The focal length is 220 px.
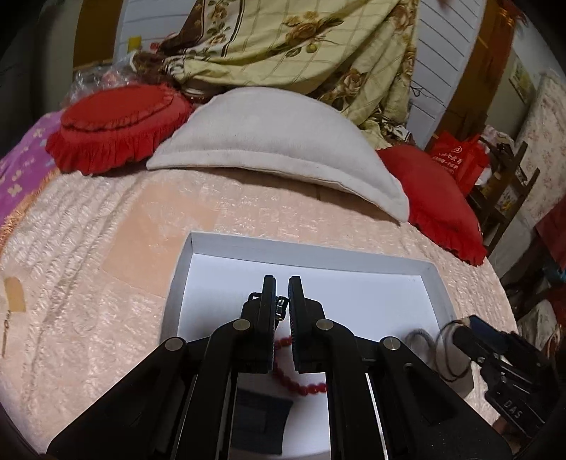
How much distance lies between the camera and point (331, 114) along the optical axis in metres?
0.345

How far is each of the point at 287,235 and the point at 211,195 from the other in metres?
0.113

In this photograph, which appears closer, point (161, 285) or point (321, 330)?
point (321, 330)

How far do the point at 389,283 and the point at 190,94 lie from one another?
749 millimetres

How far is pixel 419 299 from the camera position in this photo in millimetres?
255

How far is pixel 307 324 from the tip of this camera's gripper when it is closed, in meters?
0.052

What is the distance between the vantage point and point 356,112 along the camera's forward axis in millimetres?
761

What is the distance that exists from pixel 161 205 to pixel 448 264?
1.643ft

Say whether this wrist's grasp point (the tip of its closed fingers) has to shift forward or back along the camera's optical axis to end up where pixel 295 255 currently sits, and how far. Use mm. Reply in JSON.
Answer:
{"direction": "forward", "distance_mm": 98}

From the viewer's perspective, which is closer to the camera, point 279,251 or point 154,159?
point 279,251

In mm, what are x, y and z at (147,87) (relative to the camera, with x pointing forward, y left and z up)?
(318, 278, 303)

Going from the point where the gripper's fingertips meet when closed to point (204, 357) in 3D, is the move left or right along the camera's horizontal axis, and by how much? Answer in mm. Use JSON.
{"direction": "left", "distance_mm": 23}

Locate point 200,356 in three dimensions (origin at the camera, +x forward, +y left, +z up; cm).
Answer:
(6.3, 2.8, -4.3)

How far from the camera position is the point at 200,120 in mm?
285

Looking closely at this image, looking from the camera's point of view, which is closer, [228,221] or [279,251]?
[279,251]

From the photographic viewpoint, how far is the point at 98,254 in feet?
0.534

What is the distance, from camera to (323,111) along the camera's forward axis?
33.8 cm

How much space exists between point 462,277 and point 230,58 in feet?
3.074

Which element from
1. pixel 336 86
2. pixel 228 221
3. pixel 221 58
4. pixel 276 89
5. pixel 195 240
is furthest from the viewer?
pixel 336 86

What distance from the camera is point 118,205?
0.214 m

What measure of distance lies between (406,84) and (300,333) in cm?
101.0

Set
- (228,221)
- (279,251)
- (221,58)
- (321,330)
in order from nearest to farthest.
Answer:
(321,330) < (279,251) < (228,221) < (221,58)

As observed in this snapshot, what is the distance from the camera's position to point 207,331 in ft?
0.546

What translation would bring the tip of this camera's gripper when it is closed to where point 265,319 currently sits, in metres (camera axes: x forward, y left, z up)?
(-0.050, 0.006, 0.000)

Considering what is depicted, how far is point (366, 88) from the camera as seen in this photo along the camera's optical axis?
0.692m

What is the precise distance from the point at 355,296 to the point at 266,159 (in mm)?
212

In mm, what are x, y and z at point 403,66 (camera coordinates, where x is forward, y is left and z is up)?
(591, -505, 677)
